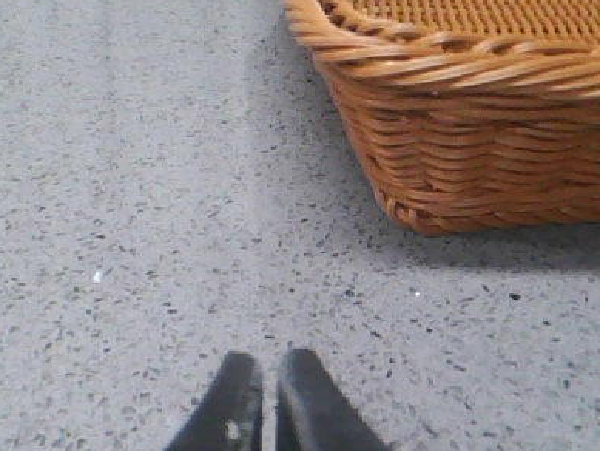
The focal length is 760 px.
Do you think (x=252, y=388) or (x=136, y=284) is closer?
(x=252, y=388)

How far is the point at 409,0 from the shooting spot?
376 millimetres

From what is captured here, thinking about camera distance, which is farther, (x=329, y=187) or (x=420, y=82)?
(x=329, y=187)

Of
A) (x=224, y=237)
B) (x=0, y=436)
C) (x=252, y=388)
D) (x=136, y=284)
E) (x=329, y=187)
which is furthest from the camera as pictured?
(x=329, y=187)

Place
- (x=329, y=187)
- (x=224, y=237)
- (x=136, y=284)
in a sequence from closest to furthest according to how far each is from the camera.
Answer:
(x=136, y=284), (x=224, y=237), (x=329, y=187)

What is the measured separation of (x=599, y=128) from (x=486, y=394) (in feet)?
0.235

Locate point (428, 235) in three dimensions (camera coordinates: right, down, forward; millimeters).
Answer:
(38, 3, 227)

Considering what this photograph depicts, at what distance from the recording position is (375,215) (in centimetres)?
23.7

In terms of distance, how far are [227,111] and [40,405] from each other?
0.152 metres

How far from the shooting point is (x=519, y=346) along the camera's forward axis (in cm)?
19.2

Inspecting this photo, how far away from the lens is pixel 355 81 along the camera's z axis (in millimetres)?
182

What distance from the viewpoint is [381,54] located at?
170 mm

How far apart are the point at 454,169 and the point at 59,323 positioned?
0.359 ft

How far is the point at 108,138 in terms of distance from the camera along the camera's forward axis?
0.881 feet

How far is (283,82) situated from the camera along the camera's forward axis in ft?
1.032

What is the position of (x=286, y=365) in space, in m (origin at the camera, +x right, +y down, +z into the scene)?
(-0.002, 0.020, 0.110)

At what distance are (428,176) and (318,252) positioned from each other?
0.123 feet

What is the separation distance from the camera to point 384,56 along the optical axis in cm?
17.1

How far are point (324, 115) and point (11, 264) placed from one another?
0.440ft

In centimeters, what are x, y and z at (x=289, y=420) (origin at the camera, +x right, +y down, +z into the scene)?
(-0.1, 2.4, 9.4)

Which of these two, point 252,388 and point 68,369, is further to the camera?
point 68,369

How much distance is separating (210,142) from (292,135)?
3.0cm

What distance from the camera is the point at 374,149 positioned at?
210 millimetres
